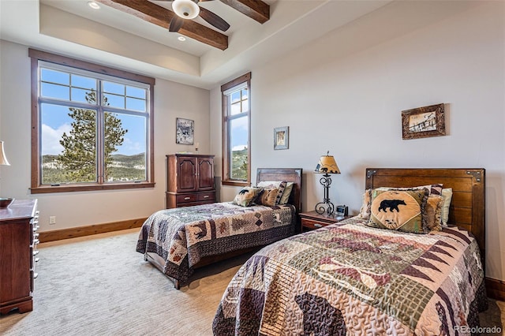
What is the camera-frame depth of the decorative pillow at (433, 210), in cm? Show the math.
Opposite edges: (434, 194), (433, 231)
Real size parallel to the image plane ≈ 32.3 cm
Size in the image = √((434 - 433)² + (231 - 194)²) = 37 px
Focal length ≈ 240 px
Depth = focal length × real size / size in the image = 240 × 32.3 / 37 = 209.5 cm
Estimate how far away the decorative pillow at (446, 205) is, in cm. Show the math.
Opposite edges: (447, 188), (446, 225)
Real size parallel to the image plane ≈ 35.7 cm
Size in the image = √((447 - 446)² + (225 - 188)²) = 37 px
Depth = focal length × real size / size in the image = 240 × 35.7 / 37 = 231.6 cm
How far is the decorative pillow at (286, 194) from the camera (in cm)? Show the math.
Opposite edges: (291, 182), (282, 205)
Real size parallel to the image plane ≈ 38.7 cm
Size in the image = √((291 - 282)² + (205 - 182)²) = 25 px
Depth = focal length × real size / size in the image = 240 × 38.7 / 25 = 371.5 cm
